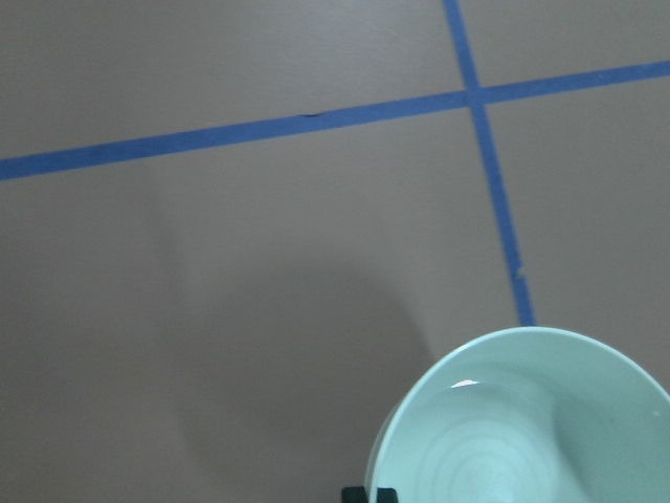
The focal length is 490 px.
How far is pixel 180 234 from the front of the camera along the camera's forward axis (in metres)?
0.239

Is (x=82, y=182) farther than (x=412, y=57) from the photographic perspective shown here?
No

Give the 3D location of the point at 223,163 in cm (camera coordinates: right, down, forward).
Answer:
(-5.6, -4.5, 24.7)

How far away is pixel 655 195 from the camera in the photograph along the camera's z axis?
0.974ft

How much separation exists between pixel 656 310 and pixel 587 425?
0.115 metres

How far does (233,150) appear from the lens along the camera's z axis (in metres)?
0.248

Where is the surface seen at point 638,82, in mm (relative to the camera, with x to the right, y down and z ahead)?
(189, -107, 302)

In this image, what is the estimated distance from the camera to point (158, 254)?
0.775 feet

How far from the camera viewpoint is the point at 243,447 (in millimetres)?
235

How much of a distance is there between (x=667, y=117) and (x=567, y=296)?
13.6cm

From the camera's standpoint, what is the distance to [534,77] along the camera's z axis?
0.287 m

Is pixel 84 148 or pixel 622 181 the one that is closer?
pixel 84 148

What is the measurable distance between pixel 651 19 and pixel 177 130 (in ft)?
0.993

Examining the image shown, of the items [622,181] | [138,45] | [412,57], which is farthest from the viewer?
[622,181]

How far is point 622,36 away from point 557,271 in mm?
158

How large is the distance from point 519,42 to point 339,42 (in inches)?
4.32

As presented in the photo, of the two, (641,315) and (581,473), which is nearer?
(581,473)

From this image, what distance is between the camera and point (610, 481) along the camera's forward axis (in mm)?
212

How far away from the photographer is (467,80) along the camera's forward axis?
0.278 meters

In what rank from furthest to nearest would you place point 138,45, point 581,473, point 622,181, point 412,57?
point 622,181 → point 412,57 → point 138,45 → point 581,473

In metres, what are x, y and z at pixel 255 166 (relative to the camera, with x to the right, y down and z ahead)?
(-0.041, -0.045, 0.250)

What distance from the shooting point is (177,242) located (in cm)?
23.9

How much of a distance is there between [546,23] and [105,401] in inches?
12.62
